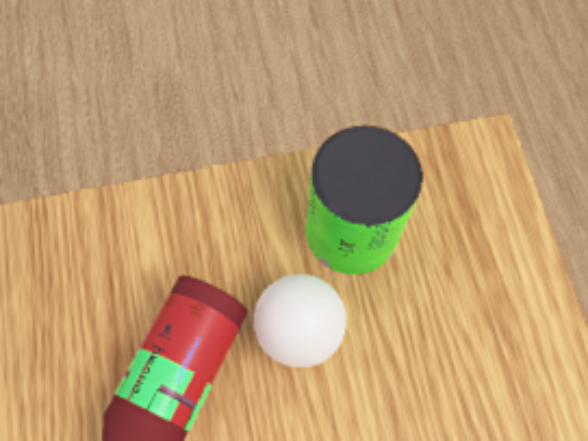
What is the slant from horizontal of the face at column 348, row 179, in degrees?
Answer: 0
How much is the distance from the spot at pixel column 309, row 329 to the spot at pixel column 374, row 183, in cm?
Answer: 10.6
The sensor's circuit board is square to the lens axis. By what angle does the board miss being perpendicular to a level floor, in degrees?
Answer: 67
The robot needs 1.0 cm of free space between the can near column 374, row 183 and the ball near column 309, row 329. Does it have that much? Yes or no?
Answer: Yes
